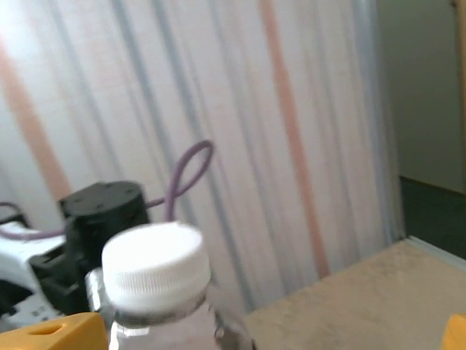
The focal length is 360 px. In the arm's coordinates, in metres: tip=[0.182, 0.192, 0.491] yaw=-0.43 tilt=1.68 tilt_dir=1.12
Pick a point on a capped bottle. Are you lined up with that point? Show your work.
Capped bottle: at (159, 295)
Where the gripper would land if lowered vertically: below the picture
Gap right in the picture ≈ -0.044 m
Gap up in the picture ≈ 0.035 m
Picture right, in the arm's axes = (cos(yaw), sin(yaw)) = (cos(-0.43), sin(-0.43)) = (0.909, -0.417)
Picture up, in the arm's axes = (-sin(yaw), cos(yaw)) = (0.417, 0.909)
Move = gap right · picture right + gap up · picture up = -0.044 · (0.909, -0.417) + 0.035 · (0.417, 0.909) = (-0.025, 0.050) m
New position = tip + move = (0.182, 0.192) + (-0.025, 0.050) = (0.157, 0.242) m
Distance to move = √((-0.025)² + 0.050²) = 0.056 m
Lined up (within 0.02 m)? 0.056 ≥ 0.02, so no
